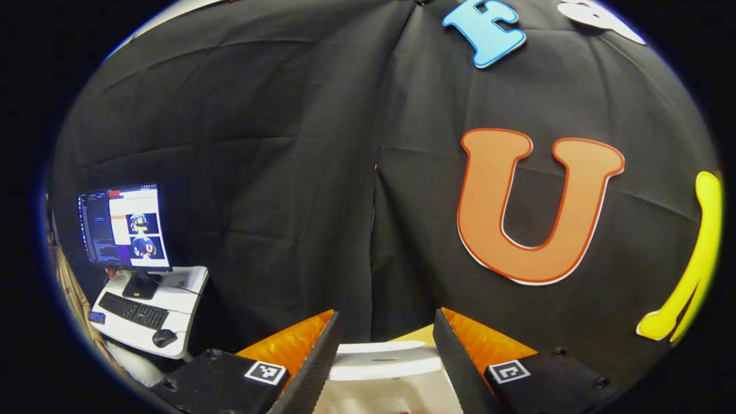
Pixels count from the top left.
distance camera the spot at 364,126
23.8 inches
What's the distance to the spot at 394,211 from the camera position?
23.8 inches
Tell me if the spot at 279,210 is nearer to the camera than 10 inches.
no
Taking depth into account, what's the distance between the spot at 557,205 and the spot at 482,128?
8.9 inches
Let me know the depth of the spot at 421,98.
19.8 inches
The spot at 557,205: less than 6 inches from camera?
no
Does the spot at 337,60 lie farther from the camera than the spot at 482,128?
yes
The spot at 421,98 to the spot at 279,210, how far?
20.5 inches
